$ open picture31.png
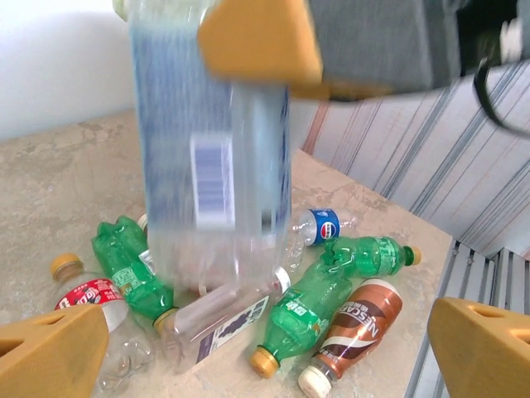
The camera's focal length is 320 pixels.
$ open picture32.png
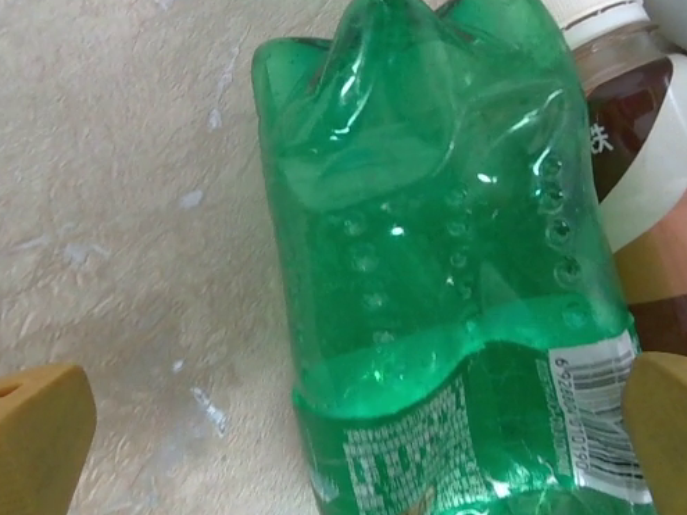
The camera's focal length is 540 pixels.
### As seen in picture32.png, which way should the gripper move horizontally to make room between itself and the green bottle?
left

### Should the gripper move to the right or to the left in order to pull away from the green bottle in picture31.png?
right

